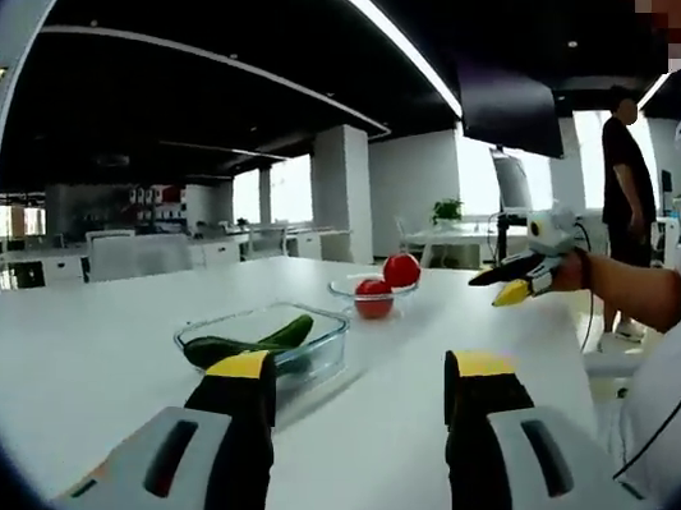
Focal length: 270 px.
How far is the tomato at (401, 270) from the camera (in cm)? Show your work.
Actual size ≈ 6.3 cm
Opposite edges: (383, 270), (419, 270)
Apparent size = 419 − 383 = 36 px
Distance from the camera = focal length × actual size / apparent size = 270 × 6.3 / 36 = 47.2 cm
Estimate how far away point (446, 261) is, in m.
2.516
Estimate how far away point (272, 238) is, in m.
2.835
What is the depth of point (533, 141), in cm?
88.2
